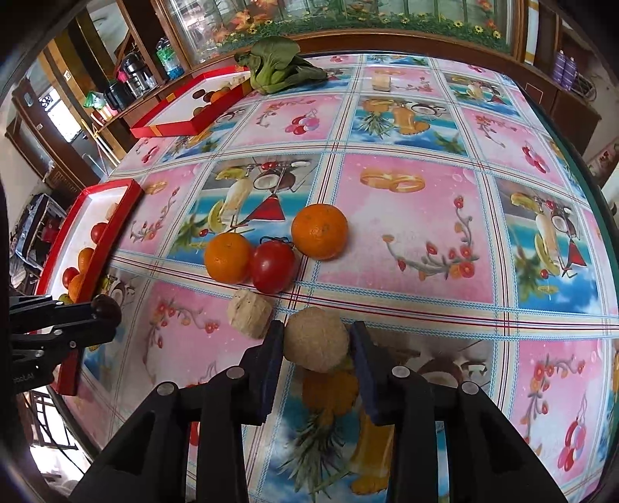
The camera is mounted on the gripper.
Which is the closer of the two, the tomato at (272, 266) or the tan round fruit at (316, 339)?
=> tan round fruit
the depth at the tan chunk at (250, 314)? I need it in cm. Digits only.
=> 12.7
Does the tomato at (272, 266) surpass 5 cm in width? Yes or no?
=> no
